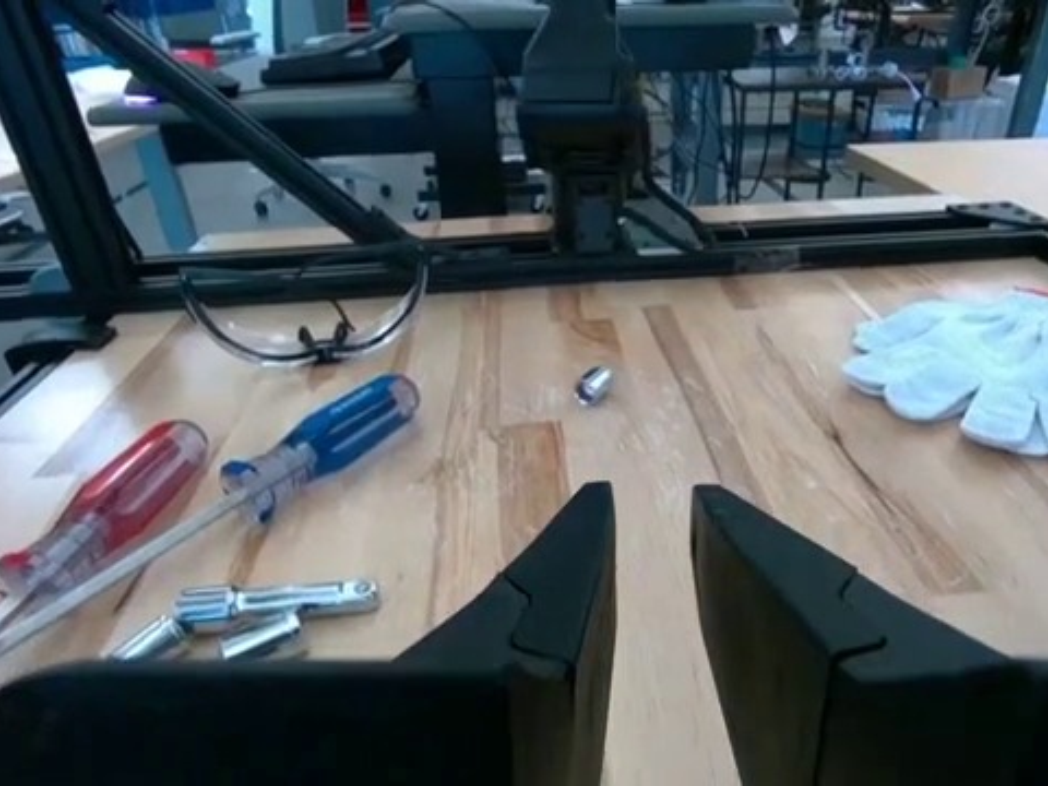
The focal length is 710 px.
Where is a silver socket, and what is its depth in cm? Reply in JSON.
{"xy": [271, 636], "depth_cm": 24.7}
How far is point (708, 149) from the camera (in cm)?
254.1
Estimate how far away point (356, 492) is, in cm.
33.3
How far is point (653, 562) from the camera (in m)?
0.29
